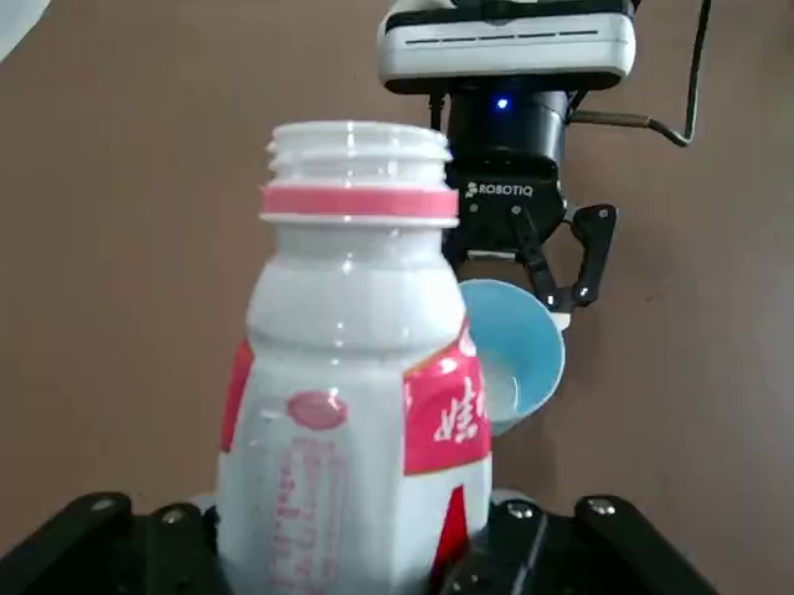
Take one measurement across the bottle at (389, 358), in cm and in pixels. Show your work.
True size ≈ 4.6 cm
Endpoints: (236, 358), (475, 358)
Apparent size = 475 - 236 = 239 px
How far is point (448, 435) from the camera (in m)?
0.09
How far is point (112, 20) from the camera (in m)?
0.56
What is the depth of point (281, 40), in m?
0.54
